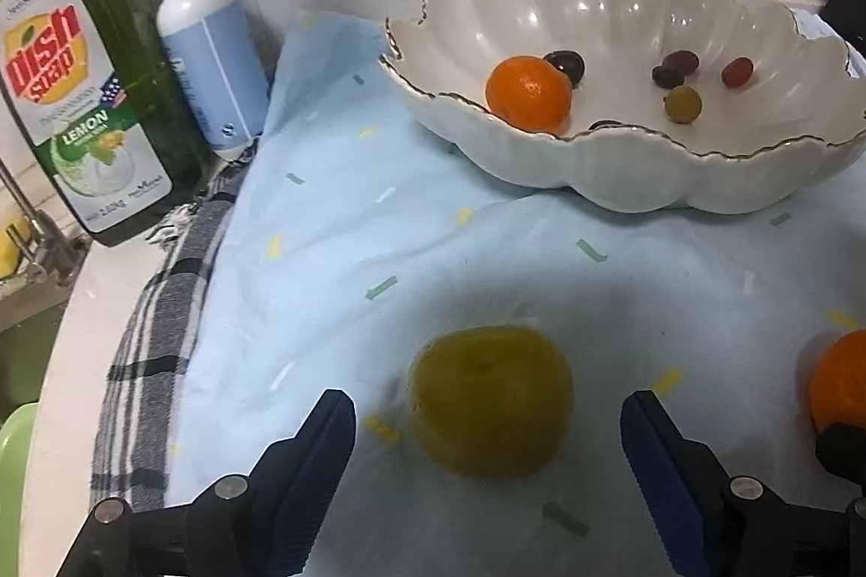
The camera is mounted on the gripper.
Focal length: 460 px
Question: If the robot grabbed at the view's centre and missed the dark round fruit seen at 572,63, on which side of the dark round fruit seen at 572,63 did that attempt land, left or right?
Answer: Left

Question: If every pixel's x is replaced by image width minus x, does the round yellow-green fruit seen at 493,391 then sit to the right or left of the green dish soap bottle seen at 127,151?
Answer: Left

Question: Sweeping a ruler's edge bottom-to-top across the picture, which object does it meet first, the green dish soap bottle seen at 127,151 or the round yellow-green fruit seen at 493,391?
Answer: The round yellow-green fruit

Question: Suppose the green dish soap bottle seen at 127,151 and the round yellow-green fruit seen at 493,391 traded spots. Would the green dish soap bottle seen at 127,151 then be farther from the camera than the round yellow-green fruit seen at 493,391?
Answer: No

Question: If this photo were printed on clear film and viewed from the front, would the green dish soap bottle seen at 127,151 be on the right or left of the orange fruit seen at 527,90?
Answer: Left

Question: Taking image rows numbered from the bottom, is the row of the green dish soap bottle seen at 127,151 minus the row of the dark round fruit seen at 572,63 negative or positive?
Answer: Negative

